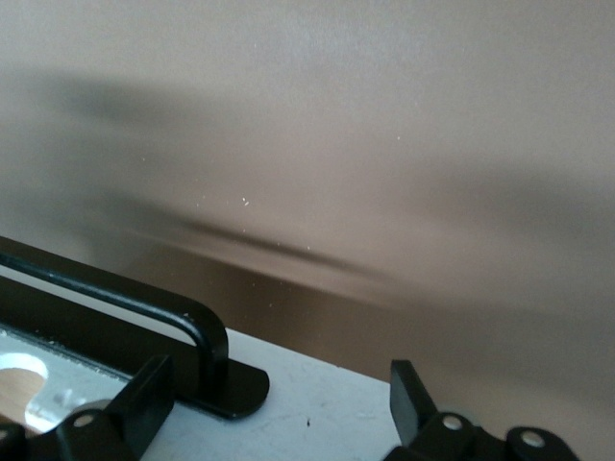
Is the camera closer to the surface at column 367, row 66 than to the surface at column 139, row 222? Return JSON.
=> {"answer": true}
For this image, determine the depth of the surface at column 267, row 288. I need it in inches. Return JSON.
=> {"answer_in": 12.2}
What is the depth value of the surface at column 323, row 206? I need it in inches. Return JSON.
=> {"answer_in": 10.8}
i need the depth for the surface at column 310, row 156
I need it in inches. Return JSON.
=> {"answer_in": 10.5}
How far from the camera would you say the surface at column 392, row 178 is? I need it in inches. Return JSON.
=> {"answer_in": 9.9}
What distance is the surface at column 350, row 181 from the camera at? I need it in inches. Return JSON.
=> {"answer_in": 10.3}
